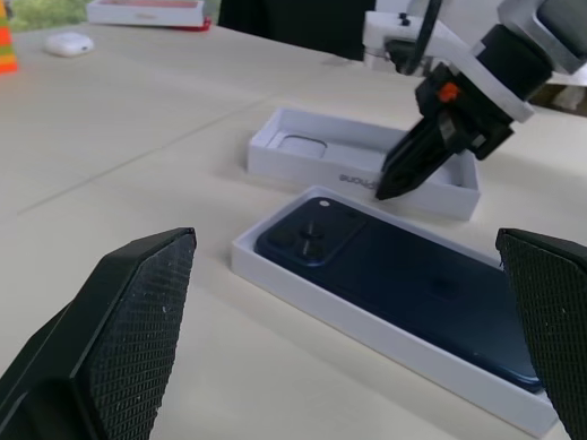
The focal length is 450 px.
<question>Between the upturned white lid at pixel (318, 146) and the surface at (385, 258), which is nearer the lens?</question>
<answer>the surface at (385, 258)</answer>
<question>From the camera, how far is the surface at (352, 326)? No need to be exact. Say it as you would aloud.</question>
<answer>twenty-two centimetres</answer>
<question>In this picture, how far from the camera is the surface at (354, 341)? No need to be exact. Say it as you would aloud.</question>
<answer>twenty-two centimetres</answer>
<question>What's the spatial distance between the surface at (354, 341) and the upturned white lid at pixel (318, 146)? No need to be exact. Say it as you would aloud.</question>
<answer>twenty-one centimetres</answer>
